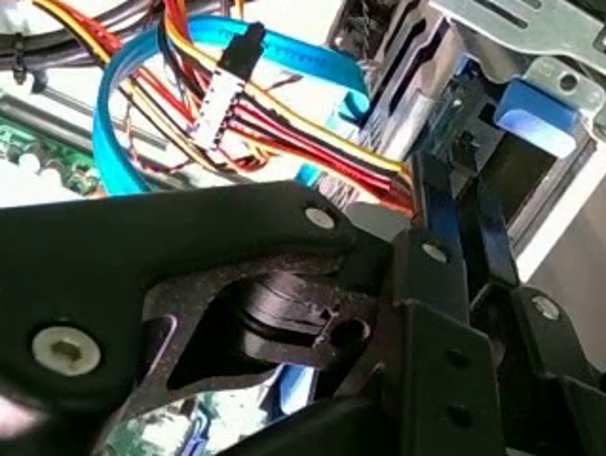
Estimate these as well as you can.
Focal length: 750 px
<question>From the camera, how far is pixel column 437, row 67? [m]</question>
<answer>Pixel column 437, row 67 appears at a camera distance of 0.170 m.</answer>
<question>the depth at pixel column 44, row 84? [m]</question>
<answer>Pixel column 44, row 84 lies at roughly 0.315 m from the camera.</answer>
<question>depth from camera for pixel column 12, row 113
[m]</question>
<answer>The distance from the camera to pixel column 12, row 113 is 0.320 m.</answer>
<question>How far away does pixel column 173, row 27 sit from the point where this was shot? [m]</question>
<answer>The distance from the camera to pixel column 173, row 27 comes out to 0.169 m.</answer>
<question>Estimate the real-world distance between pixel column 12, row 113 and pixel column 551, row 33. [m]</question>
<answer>In the real scene, pixel column 12, row 113 and pixel column 551, row 33 are separated by 0.248 m, point to point.</answer>
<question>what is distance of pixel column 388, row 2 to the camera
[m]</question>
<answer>Pixel column 388, row 2 has a depth from the camera of 0.259 m.</answer>
